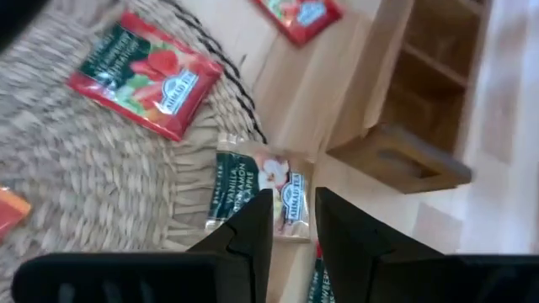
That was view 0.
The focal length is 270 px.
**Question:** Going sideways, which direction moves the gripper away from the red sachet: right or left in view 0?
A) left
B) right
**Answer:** B)

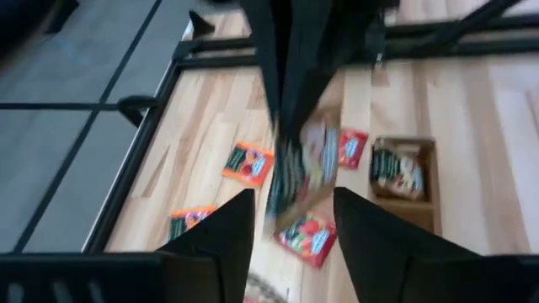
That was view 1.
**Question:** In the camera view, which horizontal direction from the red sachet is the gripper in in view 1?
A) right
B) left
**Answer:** B)

